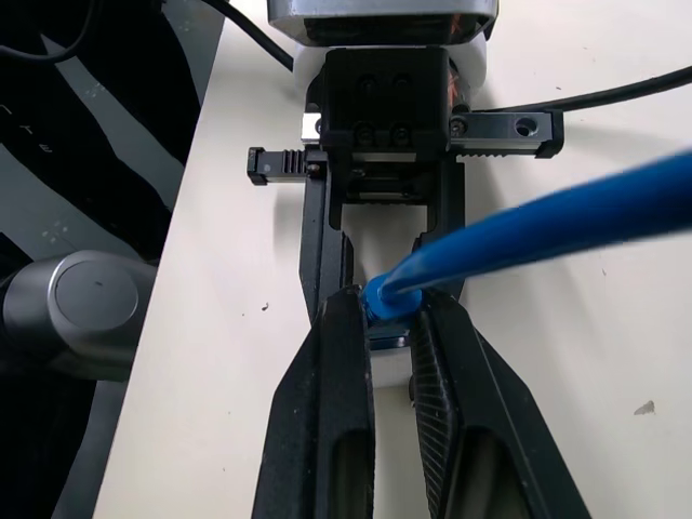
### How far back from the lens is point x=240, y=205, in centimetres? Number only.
18.1

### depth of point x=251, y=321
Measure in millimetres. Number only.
155

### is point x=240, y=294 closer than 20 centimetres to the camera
yep

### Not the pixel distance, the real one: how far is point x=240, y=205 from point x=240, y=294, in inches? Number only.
1.6

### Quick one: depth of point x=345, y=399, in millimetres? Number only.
63

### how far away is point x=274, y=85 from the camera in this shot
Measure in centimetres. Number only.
21.1

